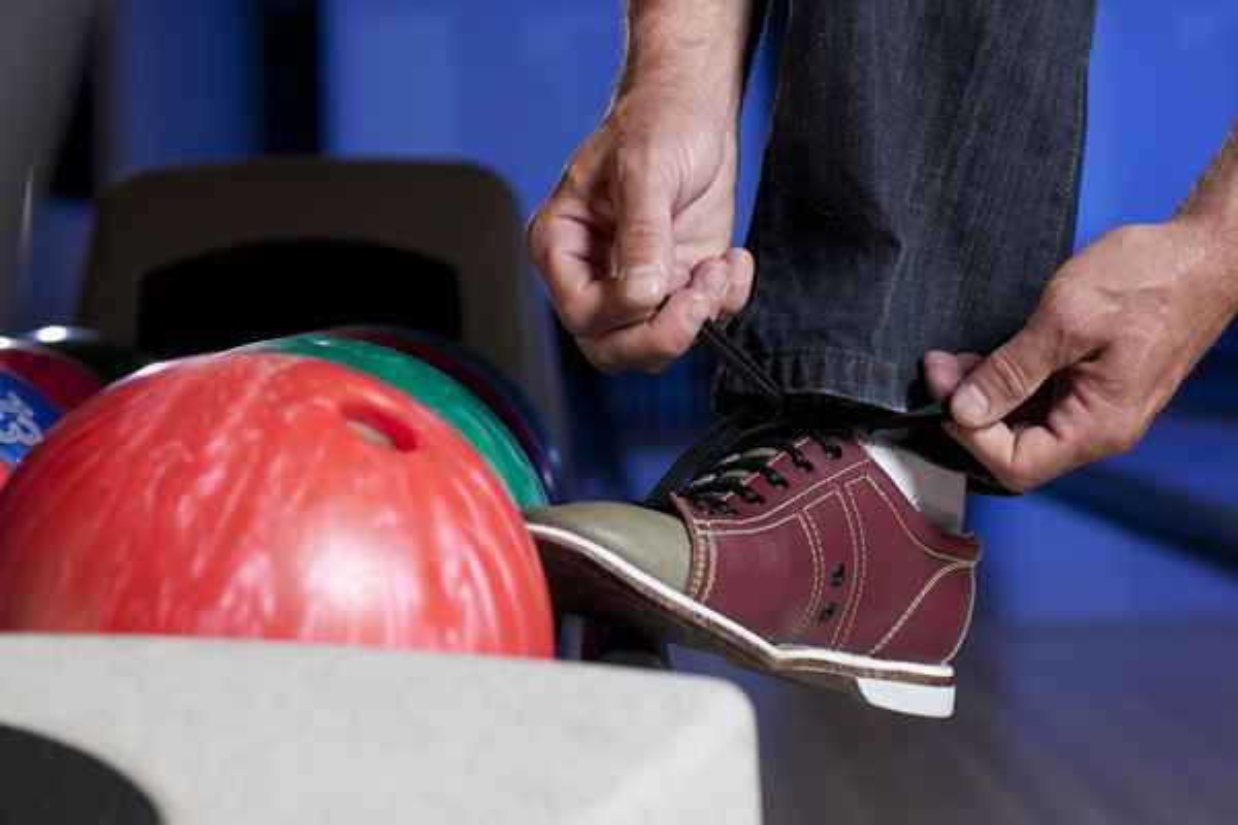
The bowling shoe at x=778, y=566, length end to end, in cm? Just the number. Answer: 25
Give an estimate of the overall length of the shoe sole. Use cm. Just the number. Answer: 23
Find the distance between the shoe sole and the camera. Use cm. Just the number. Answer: 147
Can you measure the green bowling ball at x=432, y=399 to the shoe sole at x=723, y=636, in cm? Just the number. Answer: 38
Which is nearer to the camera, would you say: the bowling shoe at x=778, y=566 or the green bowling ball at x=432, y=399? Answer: bowling shoe
